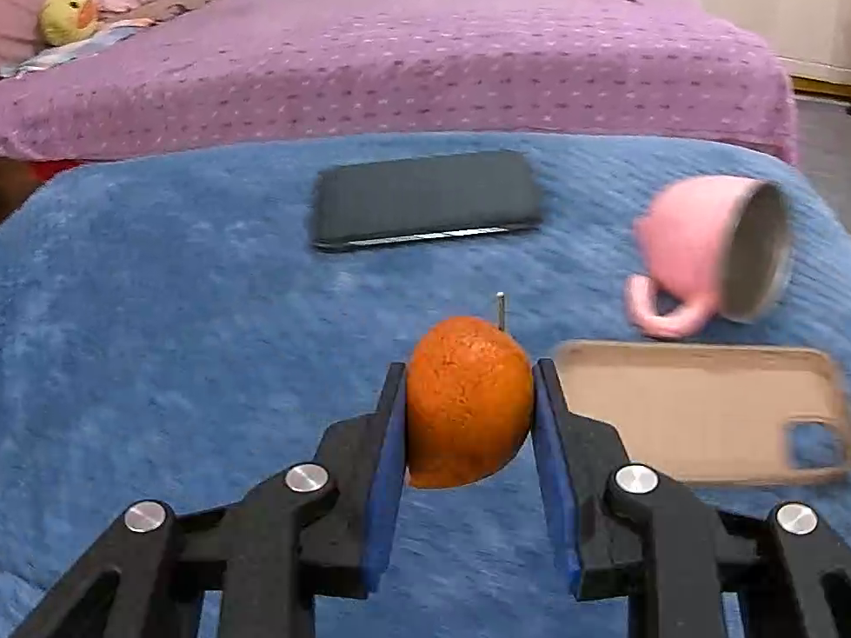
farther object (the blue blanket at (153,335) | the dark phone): dark phone
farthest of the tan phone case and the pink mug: pink mug
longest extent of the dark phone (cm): 15.3
